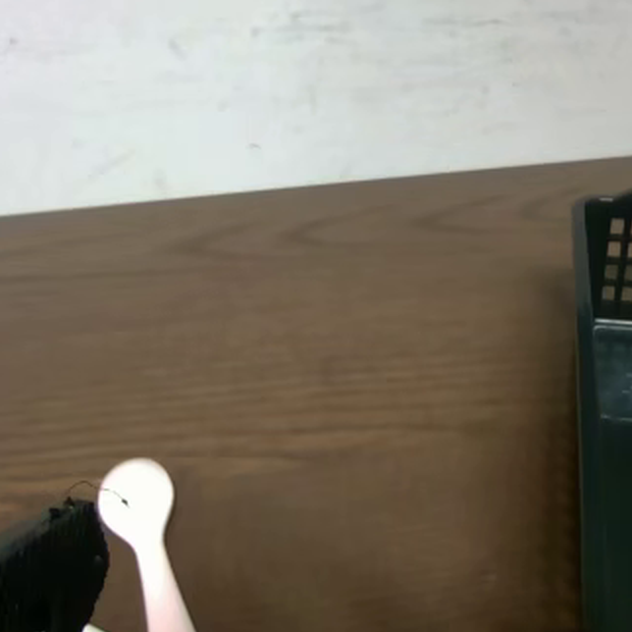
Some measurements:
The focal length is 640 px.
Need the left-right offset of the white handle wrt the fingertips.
8.7 centimetres left
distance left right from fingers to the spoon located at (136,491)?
12.2 centimetres left
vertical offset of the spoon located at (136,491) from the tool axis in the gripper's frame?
14.0 centimetres down
